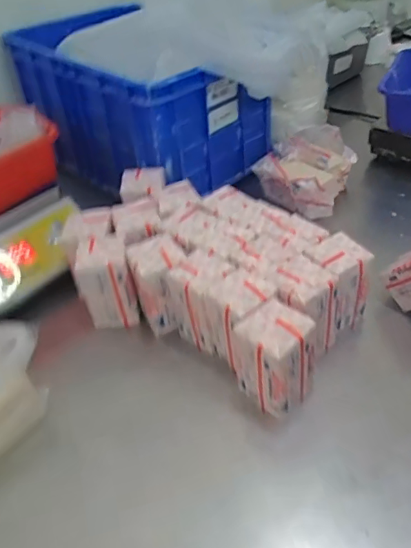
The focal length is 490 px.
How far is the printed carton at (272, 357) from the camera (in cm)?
59.3
